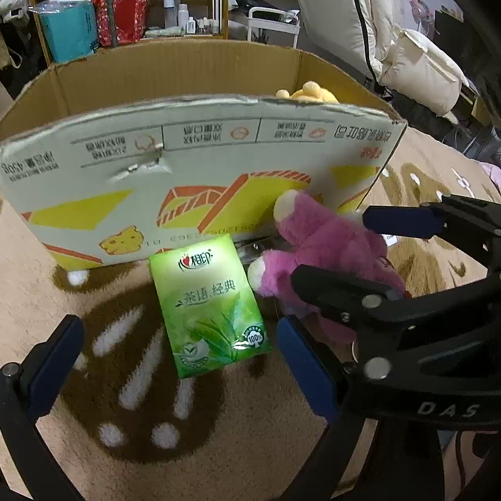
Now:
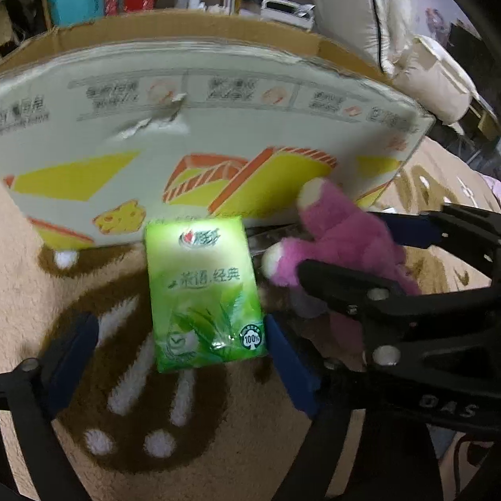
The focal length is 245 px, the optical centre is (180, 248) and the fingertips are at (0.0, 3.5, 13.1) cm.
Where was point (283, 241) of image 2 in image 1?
[265, 254]
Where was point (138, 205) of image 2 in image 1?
[136, 230]
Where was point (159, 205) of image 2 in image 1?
[155, 229]
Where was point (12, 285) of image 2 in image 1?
[31, 301]
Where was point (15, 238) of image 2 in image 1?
[30, 260]
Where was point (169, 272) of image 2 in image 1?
[175, 293]
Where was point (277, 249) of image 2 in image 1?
[260, 263]
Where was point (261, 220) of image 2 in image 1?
[247, 234]
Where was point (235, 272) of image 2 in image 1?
[231, 284]
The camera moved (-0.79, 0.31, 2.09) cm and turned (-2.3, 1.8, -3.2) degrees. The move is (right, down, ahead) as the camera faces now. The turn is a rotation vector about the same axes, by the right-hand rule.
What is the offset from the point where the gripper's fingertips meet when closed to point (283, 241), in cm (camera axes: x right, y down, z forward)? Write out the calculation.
Same point in image 1: (265, 254)
Lens distortion: too large to triangulate
Depth by eye ≈ 11.3 cm
Right of the camera ≈ 5.1 cm
Down from the camera ≈ -0.3 cm
Offset = (right, down, depth) - fingertips = (5.1, -0.3, 11.3) - (0.0, 3.5, 13.1) = (5.1, -3.8, -1.8) cm
If I closed now, would that point be between the fingertips? no
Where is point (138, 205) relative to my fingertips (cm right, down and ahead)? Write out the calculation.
Same point in image 1: (136, 230)
Lens distortion: small
Corrected for the turn = (136, 230) rotated by (2.3, -1.8, 3.2) degrees = (129, 217)
Disparity in y = 217 - 205 = 12 px
Pixels from centre = 217 - 248 = -31 px
Depth = (focal length * move down - pixels from centre * move ahead) / disparity = (245 * 0.31 - (-31) * 2.09) / 12 = (75.95 - (-64.79)) / 12 = 140.74 / 12 = 11.7 cm
Right of the camera = (x - centre x) * depth / focal length = (138 - 180) * 11.7 / 245 = -2.0 cm
Down from the camera = (y - centre y) * depth / focal length = (205 - 248) * 11.7 / 245 = -2.1 cm
Offset = (right, down, depth) - fingertips = (-2.0, -2.1, 11.7) - (0.0, 3.5, 13.1) = (-2.0, -5.6, -1.4) cm
If I closed now, would that point be between the fingertips? no
